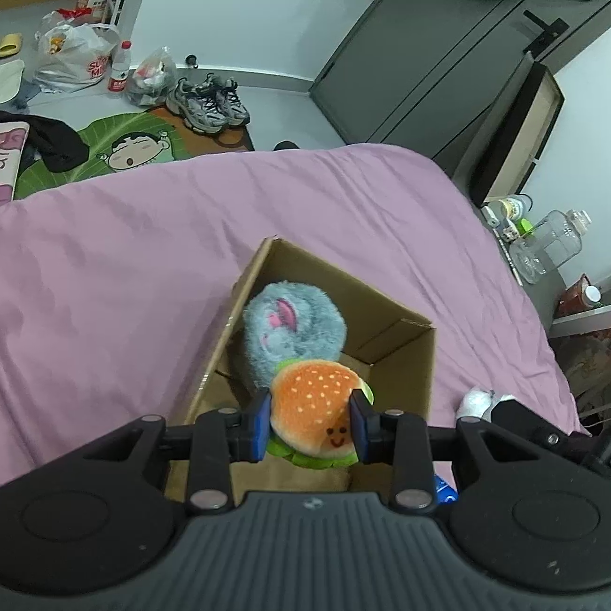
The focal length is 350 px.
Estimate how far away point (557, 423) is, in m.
0.472
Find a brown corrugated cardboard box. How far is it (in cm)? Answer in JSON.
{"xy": [389, 344], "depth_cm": 29.7}
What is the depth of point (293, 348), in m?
0.239
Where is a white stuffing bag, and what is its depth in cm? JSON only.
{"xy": [76, 71], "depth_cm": 71.6}
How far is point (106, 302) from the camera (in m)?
0.242
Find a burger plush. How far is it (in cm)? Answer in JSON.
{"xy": [311, 393], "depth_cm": 13.6}
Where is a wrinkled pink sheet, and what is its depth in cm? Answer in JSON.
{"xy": [81, 298], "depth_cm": 23.2}
